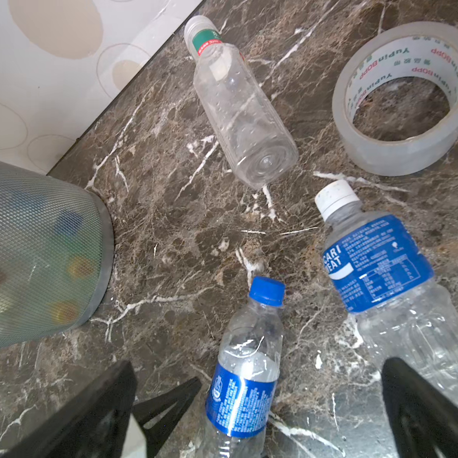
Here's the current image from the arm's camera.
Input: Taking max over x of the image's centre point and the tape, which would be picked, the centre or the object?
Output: The object.
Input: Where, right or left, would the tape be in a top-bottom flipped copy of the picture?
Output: Right.
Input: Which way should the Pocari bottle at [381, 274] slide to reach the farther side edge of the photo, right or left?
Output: Left.
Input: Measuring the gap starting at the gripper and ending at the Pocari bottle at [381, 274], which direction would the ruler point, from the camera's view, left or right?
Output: Right.
